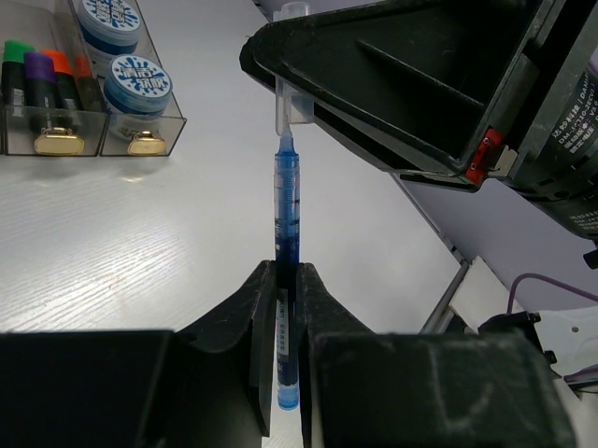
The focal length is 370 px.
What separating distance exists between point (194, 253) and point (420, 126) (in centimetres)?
31.6

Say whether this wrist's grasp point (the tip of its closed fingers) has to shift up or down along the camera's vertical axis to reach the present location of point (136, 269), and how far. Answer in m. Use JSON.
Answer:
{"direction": "down", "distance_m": 0.023}

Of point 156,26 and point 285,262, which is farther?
point 156,26

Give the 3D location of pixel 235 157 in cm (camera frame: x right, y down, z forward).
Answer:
(-9.0, -9.9, 50.3)

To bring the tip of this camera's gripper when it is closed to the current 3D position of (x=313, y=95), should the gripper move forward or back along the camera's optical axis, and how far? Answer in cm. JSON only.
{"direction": "back", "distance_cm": 2.9}

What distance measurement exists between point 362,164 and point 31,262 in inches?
20.59

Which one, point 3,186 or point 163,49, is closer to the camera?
point 3,186

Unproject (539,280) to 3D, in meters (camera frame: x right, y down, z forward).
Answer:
(0.455, 0.098, 0.691)

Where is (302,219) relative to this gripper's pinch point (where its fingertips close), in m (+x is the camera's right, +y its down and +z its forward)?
(0.007, -0.030, 0.365)

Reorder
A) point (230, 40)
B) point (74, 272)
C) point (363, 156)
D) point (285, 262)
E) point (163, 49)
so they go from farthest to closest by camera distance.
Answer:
1. point (230, 40)
2. point (163, 49)
3. point (74, 272)
4. point (363, 156)
5. point (285, 262)

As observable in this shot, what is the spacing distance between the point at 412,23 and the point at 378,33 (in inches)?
0.52

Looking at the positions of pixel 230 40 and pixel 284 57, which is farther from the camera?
pixel 230 40

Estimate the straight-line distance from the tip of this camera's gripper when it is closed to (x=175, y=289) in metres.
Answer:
0.250

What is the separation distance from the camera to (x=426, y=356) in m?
0.033

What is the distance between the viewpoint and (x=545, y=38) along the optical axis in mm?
125

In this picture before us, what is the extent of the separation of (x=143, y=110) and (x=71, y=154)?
0.273 feet

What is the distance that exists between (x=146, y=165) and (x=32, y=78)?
0.433ft

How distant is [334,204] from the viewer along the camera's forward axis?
0.570m

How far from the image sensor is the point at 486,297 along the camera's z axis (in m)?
0.676

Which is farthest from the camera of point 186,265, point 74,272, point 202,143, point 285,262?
point 202,143

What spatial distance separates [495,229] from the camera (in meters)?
0.700

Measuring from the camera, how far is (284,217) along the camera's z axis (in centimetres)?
13.6

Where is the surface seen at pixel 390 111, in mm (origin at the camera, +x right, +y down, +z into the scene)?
(31, -41, 126)

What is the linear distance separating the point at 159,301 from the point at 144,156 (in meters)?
0.172

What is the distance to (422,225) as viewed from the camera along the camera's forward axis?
68.8 centimetres

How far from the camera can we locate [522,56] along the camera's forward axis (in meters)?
0.124

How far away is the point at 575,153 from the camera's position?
151 mm
